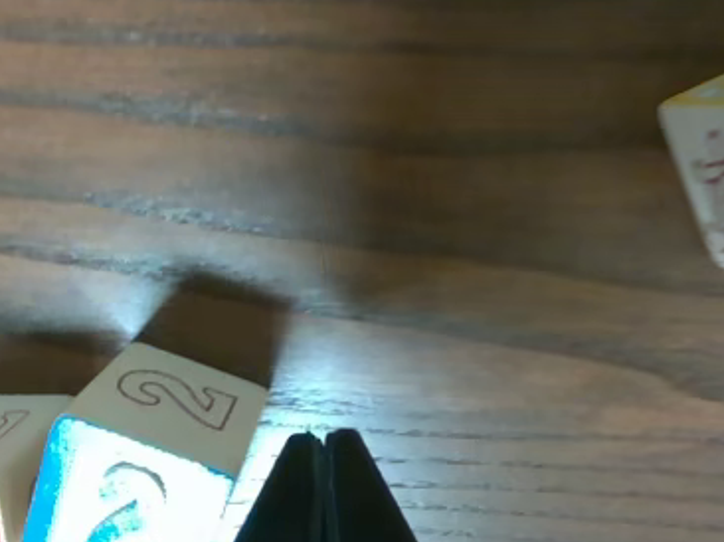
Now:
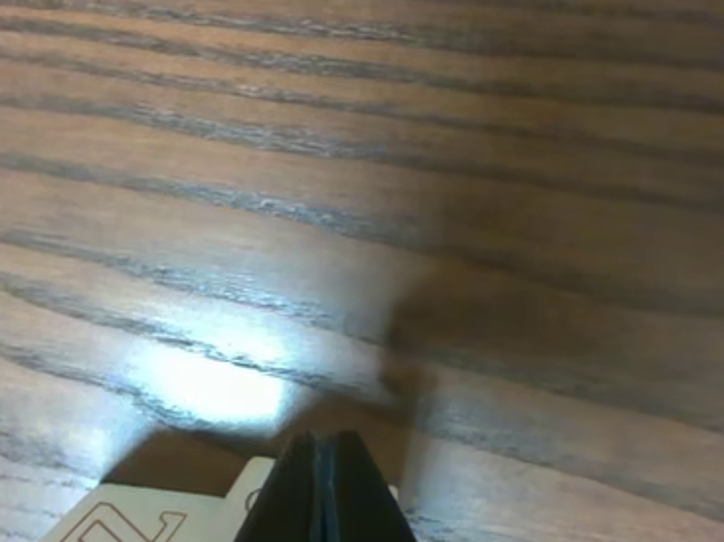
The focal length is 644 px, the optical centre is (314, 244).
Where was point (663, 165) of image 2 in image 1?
[423, 16]
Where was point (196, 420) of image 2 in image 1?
[32, 323]
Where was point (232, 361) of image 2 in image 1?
[53, 259]
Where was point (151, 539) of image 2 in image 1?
out of view
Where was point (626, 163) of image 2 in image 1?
[389, 18]
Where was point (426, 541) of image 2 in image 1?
[261, 405]
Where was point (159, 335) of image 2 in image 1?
out of view
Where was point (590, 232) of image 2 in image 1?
[366, 89]
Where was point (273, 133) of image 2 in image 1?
[57, 27]
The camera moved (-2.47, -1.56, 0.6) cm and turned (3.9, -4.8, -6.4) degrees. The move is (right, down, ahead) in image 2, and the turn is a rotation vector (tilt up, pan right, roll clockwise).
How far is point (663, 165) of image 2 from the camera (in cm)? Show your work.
In image 1: (423, 16)
Lens distortion: small
Without the rotation = (423, 16) rotated by (-3.9, 4.8, 6.4) degrees = (499, 77)
Parallax in x = 499 - 663 = -164 px
Pixels from centre = 499 - 314 = 185 px
Depth = (focal length · move right - pixels from centre · move ahead) / parallax = (644 · (-2.47) - 185 · 0.6) / (-164) = (-1590.68 - 111) / (-164) = -1701.68 / (-164) = 10.4 cm
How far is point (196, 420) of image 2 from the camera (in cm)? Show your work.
In image 1: (32, 323)
Lens distortion: small
Without the rotation = (32, 323) rotated by (-3.9, 4.8, 6.4) degrees = (83, 336)
Parallax in x = 83 - 196 = -113 px
Pixels from centre = 83 - 314 = -231 px
Depth = (focal length · move right - pixels from centre · move ahead) / parallax = (644 · (-2.47) - (-231) · 0.6) / (-113) = (-1590.68 - (-138.6)) / (-113) = -1452.08 / (-113) = 12.9 cm
